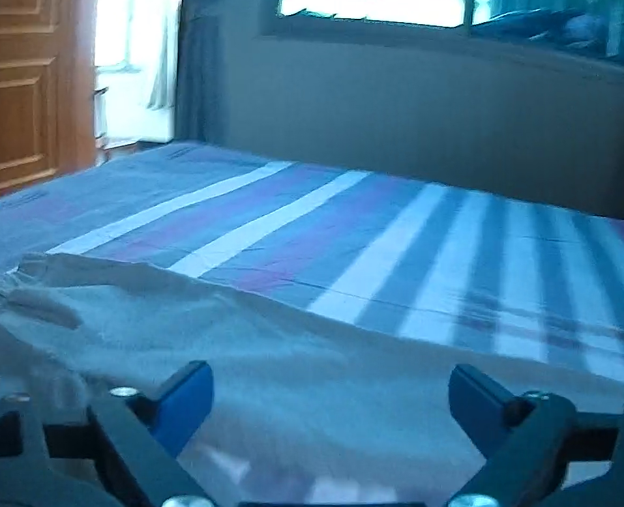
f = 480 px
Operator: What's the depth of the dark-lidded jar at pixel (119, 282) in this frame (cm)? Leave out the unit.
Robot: Dark-lidded jar not visible
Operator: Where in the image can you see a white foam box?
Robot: No white foam box in this image
Operator: Is a striped bed sheet in the frame?
Robot: Yes
Operator: Roughly how far is point (270, 414) from point (430, 241) in the actual scene (cm)? Leave out the unit.
Robot: 57.9
